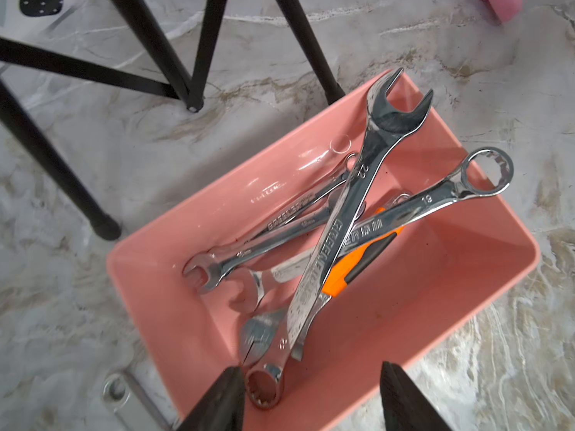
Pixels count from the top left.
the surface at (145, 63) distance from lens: 12.1in
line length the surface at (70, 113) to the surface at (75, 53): 2.8in
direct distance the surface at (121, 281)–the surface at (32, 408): 7.1in
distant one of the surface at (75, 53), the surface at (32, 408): The surface at (75, 53)
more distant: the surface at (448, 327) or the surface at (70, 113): The surface at (70, 113)
